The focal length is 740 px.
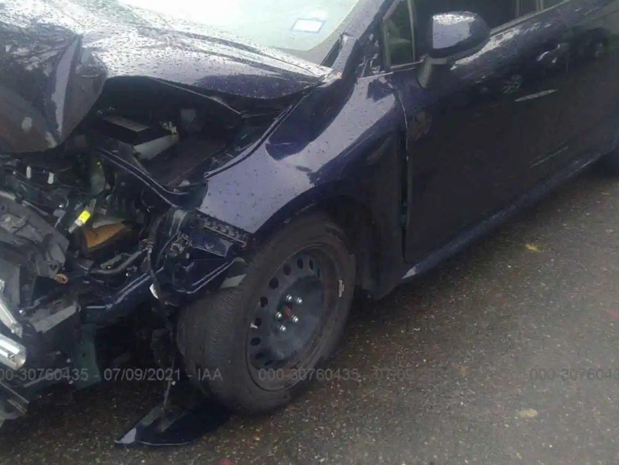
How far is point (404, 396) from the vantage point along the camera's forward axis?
2966 millimetres

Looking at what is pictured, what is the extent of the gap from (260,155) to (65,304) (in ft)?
2.60

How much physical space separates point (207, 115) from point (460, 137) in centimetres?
117

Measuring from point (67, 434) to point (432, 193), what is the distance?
66.7 inches

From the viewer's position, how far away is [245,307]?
248 cm

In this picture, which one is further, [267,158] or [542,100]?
[542,100]

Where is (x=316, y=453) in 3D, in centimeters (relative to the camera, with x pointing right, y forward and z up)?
(2, 268, -77)

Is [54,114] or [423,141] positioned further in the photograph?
[423,141]

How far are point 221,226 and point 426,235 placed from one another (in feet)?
3.70

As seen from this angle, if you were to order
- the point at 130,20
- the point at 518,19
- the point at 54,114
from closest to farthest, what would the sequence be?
the point at 54,114
the point at 130,20
the point at 518,19

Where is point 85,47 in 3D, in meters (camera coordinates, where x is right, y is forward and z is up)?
(-0.68, 2.18, 0.56)

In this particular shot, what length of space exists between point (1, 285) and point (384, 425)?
1.46 metres

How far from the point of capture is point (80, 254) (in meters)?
2.37

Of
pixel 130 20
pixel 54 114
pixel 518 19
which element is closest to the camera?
pixel 54 114

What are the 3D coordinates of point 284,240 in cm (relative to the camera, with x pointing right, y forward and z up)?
(-9, 253, -3)

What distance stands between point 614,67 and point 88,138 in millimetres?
3025

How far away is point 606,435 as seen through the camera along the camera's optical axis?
286cm

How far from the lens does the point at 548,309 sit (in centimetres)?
358

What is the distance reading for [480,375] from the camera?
312 centimetres

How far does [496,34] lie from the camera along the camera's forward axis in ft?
10.7

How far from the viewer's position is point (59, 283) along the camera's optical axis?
2.31 metres

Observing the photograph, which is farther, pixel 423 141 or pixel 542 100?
pixel 542 100

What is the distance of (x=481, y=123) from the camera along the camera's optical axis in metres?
3.21
